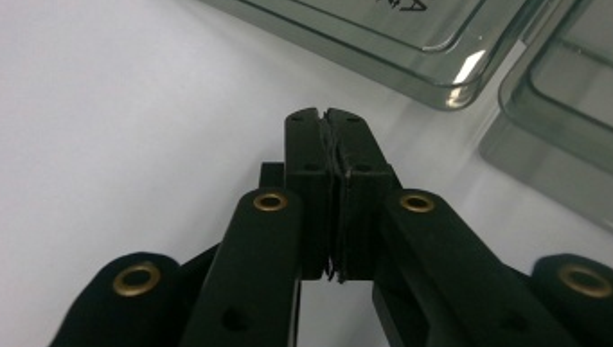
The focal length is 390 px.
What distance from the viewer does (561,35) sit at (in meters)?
0.117

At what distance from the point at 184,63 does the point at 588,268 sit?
0.127 m

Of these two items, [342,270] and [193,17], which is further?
[193,17]

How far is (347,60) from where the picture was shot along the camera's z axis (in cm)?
12.5

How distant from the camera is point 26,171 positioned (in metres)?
0.131

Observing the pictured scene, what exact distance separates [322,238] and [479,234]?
0.155ft

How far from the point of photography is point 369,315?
10.4cm

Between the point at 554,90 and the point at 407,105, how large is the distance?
1.63 inches

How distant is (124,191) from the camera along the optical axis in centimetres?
12.4

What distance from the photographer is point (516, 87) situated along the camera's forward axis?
0.115 metres

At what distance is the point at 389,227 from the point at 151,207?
0.079 metres

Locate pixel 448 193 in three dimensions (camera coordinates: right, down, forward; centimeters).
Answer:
(4.0, 0.5, 11.1)

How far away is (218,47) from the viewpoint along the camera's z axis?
13.6cm

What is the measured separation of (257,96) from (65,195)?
0.072 meters

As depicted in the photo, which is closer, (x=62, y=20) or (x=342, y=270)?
(x=342, y=270)

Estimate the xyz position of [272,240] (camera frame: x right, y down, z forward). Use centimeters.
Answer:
(-0.6, 1.1, 6.7)

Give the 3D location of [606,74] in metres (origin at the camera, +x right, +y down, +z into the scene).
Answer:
(0.087, -0.029, 0.113)

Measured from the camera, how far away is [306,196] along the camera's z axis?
3.29 inches

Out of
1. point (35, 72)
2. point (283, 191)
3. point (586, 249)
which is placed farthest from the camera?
point (35, 72)

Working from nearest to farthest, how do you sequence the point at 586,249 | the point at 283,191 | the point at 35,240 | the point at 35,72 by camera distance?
the point at 283,191
the point at 586,249
the point at 35,240
the point at 35,72

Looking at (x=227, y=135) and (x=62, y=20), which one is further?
(x=62, y=20)

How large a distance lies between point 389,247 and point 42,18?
16.5cm

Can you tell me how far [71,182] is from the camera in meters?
0.127
